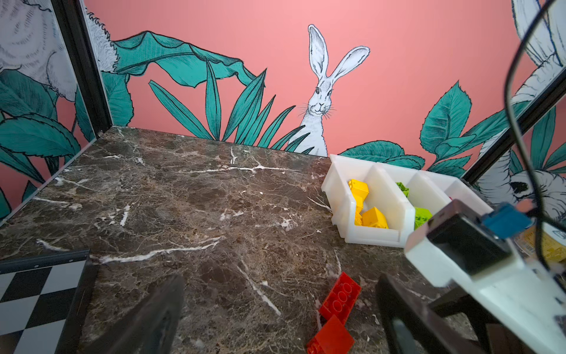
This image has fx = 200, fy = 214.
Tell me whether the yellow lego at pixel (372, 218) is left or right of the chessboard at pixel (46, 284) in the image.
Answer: right
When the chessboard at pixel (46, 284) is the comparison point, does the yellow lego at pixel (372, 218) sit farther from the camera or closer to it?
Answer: farther
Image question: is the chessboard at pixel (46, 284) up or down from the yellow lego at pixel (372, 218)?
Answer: down
